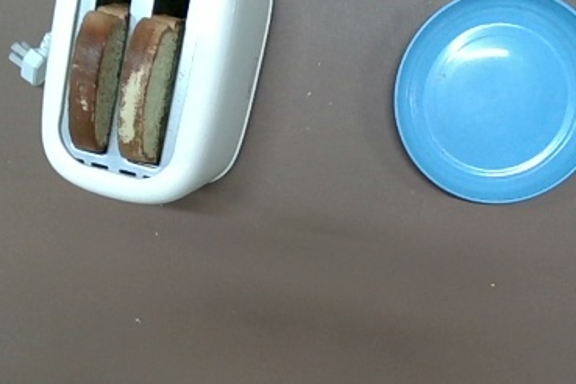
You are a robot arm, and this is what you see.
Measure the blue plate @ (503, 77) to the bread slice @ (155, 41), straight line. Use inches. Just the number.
13.0
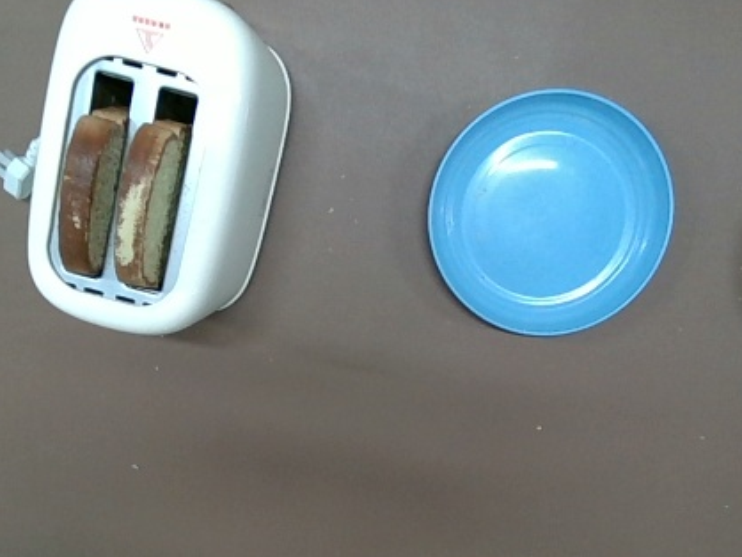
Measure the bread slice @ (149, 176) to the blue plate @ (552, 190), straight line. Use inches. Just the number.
13.3
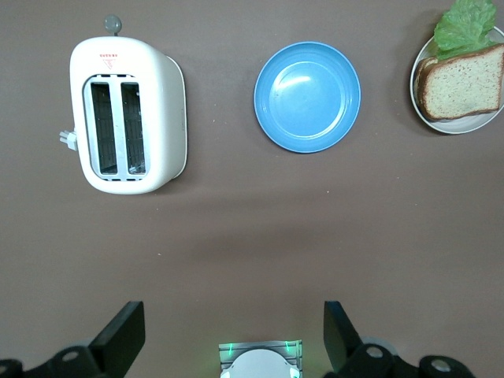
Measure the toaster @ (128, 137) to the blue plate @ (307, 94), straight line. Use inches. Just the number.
13.0
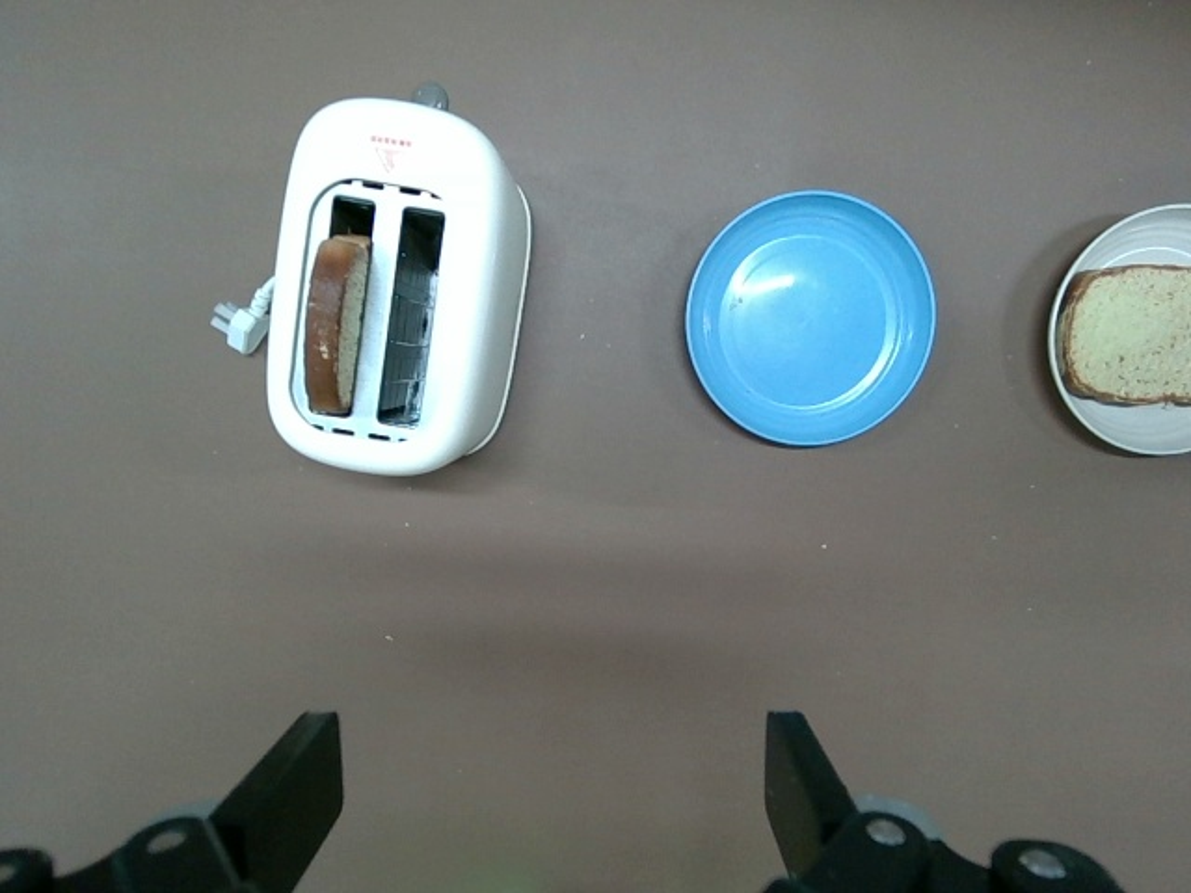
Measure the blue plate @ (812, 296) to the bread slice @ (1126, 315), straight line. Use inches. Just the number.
9.8
